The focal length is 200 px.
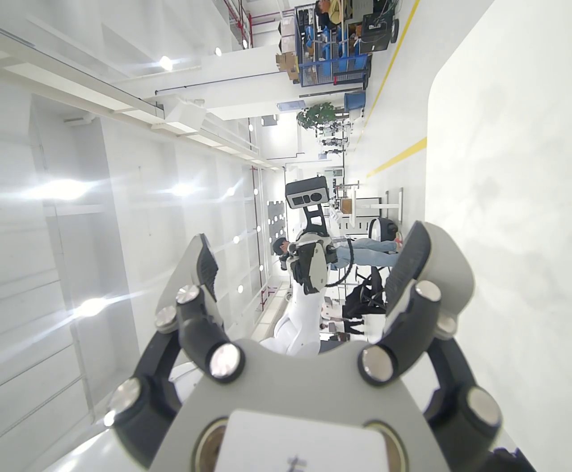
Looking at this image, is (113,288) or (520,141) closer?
(520,141)

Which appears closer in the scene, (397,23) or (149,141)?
(397,23)

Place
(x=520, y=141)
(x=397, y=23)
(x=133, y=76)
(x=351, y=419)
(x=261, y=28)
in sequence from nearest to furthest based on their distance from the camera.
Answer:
(x=351, y=419), (x=520, y=141), (x=397, y=23), (x=133, y=76), (x=261, y=28)

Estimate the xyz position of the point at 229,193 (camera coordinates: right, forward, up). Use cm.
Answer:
(-242.3, 656.3, 89.7)

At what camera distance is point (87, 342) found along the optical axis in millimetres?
3272

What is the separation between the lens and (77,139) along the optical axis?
3.668 metres

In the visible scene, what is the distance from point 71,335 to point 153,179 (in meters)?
3.064

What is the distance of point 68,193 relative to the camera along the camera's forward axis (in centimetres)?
346.1

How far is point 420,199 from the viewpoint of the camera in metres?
2.156

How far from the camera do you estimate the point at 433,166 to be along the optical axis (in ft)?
1.479

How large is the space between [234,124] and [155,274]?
506.4 cm

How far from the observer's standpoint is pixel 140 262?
398.5 cm

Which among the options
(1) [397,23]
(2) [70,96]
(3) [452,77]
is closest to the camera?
(3) [452,77]

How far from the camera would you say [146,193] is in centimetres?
427.0

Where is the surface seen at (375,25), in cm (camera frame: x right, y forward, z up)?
(103.7, 285.3, 280.6)

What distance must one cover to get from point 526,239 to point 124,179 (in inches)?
211.39

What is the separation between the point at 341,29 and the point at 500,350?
4609 mm

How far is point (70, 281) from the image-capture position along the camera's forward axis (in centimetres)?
318.9

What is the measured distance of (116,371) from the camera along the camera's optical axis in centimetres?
358.9

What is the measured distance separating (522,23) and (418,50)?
2673 mm

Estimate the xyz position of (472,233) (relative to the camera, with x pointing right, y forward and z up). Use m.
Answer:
(0.273, 0.321, -0.021)

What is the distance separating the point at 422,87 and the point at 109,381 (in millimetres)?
6406

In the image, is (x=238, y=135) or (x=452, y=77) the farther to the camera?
(x=238, y=135)
